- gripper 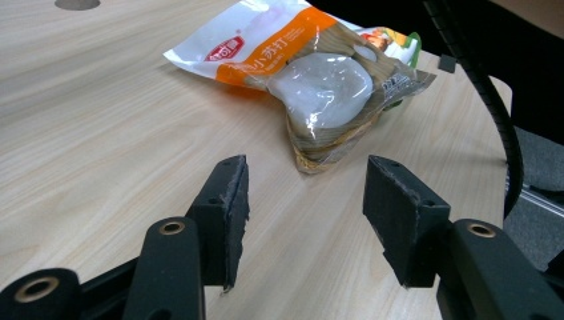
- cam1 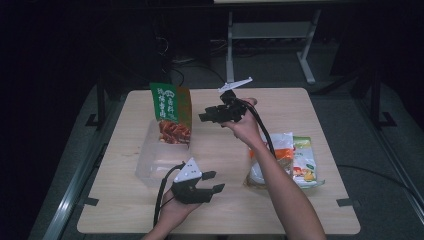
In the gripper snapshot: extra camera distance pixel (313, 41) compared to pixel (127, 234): 10.8 cm
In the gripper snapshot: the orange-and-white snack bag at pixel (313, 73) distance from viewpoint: 25.2 cm
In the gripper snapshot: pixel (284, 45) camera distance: 28.2 cm
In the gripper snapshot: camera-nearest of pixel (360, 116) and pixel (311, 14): pixel (360, 116)
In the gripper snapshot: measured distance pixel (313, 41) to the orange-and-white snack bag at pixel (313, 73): 4.9 cm
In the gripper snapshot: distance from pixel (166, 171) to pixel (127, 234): 5.1 cm
